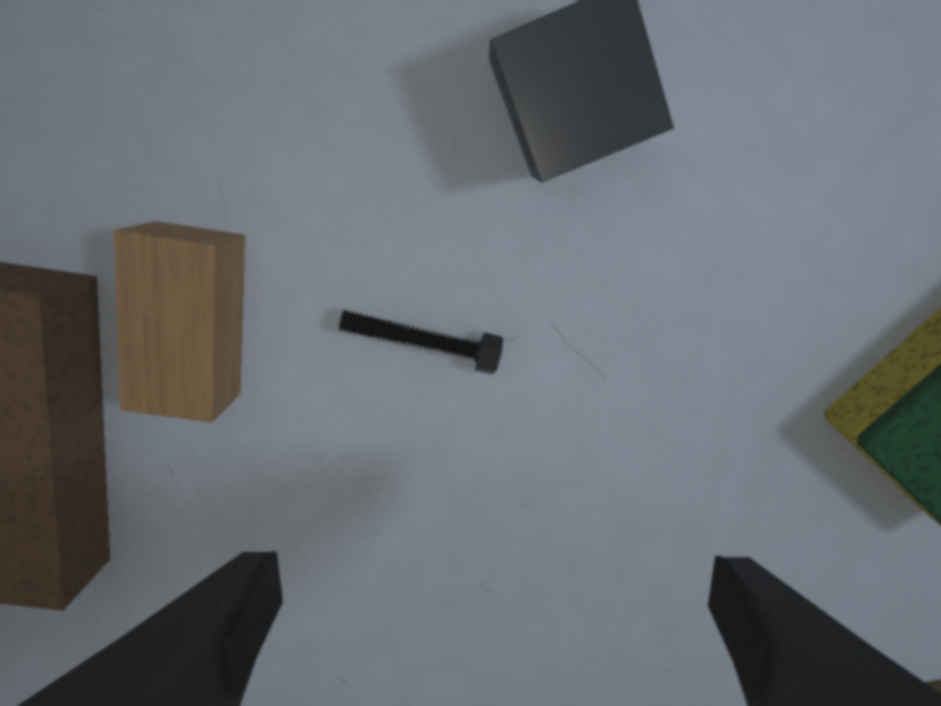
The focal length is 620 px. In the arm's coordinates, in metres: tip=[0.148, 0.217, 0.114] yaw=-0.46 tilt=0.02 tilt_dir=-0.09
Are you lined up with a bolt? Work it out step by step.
Bolt: at (425, 337)
Going straight down, the gripper lands at: (490, 392)
Offset right in the picture ≈ -0.021 m
Offset up in the picture ≈ 0.023 m
Picture right, in the arm's axes = (cos(yaw), sin(yaw)) = (cos(-0.46), sin(-0.46)) = (0.896, -0.444)
Picture up, in the arm's axes = (-sin(yaw), cos(yaw)) = (0.444, 0.896)
Move = offset right × picture right + offset up × picture up = -0.021 × (0.896, -0.444) + 0.023 × (0.444, 0.896) = (-0.009, 0.030) m
Goal = tip + move = (0.148, 0.217) + (-0.009, 0.030) = (0.139, 0.247) m
Distance to move = √((-0.009)² + 0.030²) = 0.031 m
Lined up (within 0.02 m)? 0.031 ≥ 0.02, so no
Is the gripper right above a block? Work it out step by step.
Block: at (178, 319)
Going straight down, the gripper lands at: (490, 392)
Offset right in the picture ≈ -0.095 m
Offset up in the picture ≈ 0.033 m
Picture right, in the arm's axes = (cos(yaw), sin(yaw)) = (cos(-0.46), sin(-0.46)) = (0.896, -0.444)
Picture up, in the arm's axes = (-sin(yaw), cos(yaw)) = (0.444, 0.896)
Move = offset right × picture right + offset up × picture up = -0.095 × (0.896, -0.444) + 0.033 × (0.444, 0.896) = (-0.070, 0.072) m
Goal = tip + move = (0.148, 0.217) + (-0.070, 0.072) = (0.078, 0.289) m
Distance to move = √((-0.070)² + 0.072²) = 0.100 m
Lined up (within 0.02 m)? 0.100 ≥ 0.02, so no
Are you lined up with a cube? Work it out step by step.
Cube: at (580, 84)
Going straight down, the gripper lands at: (490, 392)
Offset right in the picture ≈ 0.022 m
Offset up in the picture ≈ 0.099 m
Picture right, in the arm's axes = (cos(yaw), sin(yaw)) = (cos(-0.46), sin(-0.46)) = (0.896, -0.444)
Picture up, in the arm's axes = (-sin(yaw), cos(yaw)) = (0.444, 0.896)
Move = offset right × picture right + offset up × picture up = 0.022 × (0.896, -0.444) + 0.099 × (0.444, 0.896) = (0.064, 0.079) m
Goal = tip + move = (0.148, 0.217) + (0.064, 0.079) = (0.212, 0.296) m
Distance to move = √(0.064² + 0.079²) = 0.102 m
Lined up (within 0.02 m)? 0.102 ≥ 0.02, so no
